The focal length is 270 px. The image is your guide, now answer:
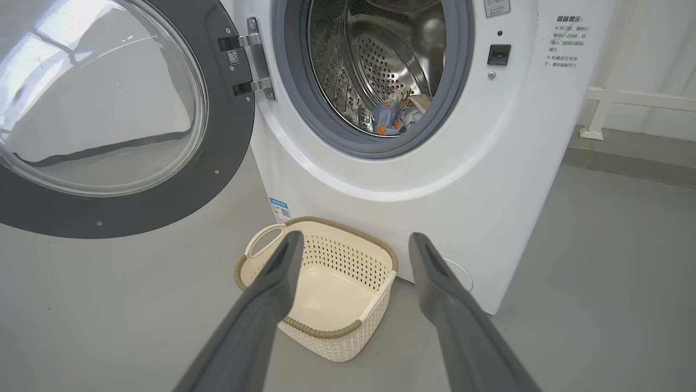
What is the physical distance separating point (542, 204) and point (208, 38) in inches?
20.99

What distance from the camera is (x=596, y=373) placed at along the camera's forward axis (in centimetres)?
41.0

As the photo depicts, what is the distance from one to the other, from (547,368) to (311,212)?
1.710ft

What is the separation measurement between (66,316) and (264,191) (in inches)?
23.90

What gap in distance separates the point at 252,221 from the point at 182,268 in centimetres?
22.7

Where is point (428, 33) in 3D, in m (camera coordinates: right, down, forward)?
(0.180, -0.361, 0.597)

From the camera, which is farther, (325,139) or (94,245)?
(94,245)

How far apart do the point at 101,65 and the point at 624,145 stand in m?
1.383

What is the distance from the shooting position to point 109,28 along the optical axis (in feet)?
1.031

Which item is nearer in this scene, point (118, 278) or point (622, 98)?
point (118, 278)

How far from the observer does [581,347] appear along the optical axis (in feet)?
1.466

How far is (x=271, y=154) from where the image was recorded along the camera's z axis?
595 mm

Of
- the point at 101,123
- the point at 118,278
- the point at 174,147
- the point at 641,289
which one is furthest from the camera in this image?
the point at 118,278

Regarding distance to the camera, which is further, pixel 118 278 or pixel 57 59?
pixel 118 278

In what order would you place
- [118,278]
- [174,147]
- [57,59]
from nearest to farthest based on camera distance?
[57,59] → [174,147] → [118,278]

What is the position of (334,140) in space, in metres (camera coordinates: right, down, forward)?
(-0.027, -0.100, 0.500)

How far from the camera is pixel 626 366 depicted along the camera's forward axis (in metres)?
0.413

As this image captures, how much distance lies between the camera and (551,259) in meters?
0.613

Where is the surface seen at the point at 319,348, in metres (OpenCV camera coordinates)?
(-0.044, 0.229, 0.397)

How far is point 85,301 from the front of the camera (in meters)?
0.632

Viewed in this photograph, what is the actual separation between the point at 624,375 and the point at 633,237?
0.414m

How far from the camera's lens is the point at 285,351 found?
0.490 m

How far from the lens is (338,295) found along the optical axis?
0.585 metres
